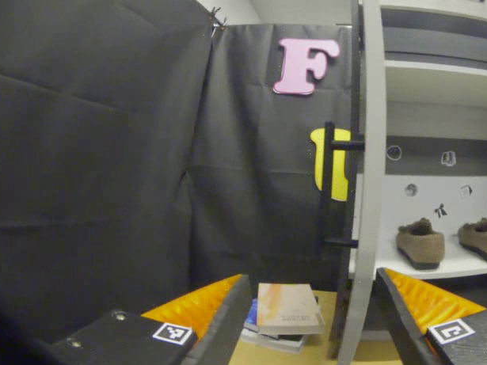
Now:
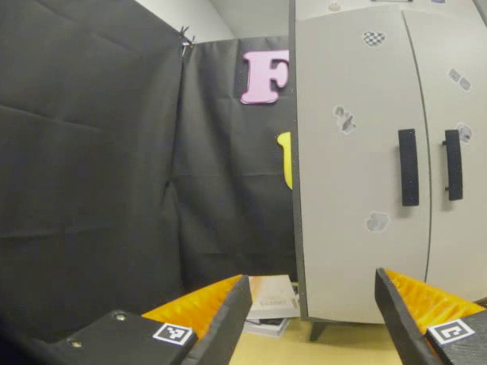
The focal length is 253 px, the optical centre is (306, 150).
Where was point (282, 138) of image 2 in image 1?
[315, 134]
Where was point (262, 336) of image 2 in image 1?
[280, 351]
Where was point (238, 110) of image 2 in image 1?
[269, 99]
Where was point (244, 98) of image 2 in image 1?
[276, 87]
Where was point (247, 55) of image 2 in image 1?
[283, 42]
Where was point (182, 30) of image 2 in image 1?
[213, 10]
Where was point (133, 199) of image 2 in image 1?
[143, 190]
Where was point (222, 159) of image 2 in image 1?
[248, 152]
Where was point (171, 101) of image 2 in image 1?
[196, 85]
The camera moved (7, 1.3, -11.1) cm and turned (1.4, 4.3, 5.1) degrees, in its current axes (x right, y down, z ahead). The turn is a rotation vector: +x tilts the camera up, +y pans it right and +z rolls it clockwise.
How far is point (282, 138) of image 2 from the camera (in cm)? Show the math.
In image 1: (315, 134)
Lens distortion: small
With the camera's turn undone = (315, 134) rotated by (-1.4, -4.3, -5.1) degrees = (295, 140)
Disparity in x = 295 − 282 = 13 px
Pixels from centre = 295 − 306 = -11 px
Depth = (focal length × move right − pixels from centre × move ahead) / disparity = (253 × 7 − (-11) × (-11.1)) / 13 = (1771 − 122.1) / 13 = 1648.9 / 13 = 126.8 cm
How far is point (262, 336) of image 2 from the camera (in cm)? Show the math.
In image 1: (280, 351)
Lens distortion: too large to triangulate
Depth by eye ≈ 56.1 cm
